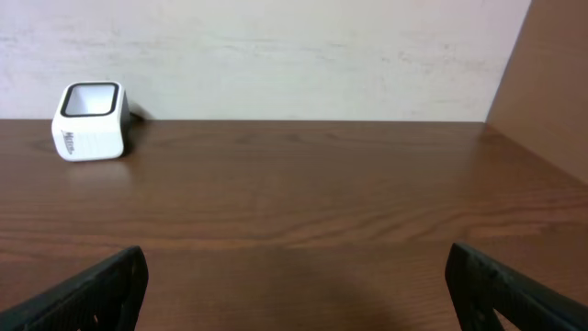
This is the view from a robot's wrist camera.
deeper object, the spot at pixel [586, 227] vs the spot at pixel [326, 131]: The spot at pixel [326, 131]
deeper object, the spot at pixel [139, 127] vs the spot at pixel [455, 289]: The spot at pixel [139, 127]
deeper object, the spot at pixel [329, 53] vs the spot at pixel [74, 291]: The spot at pixel [329, 53]
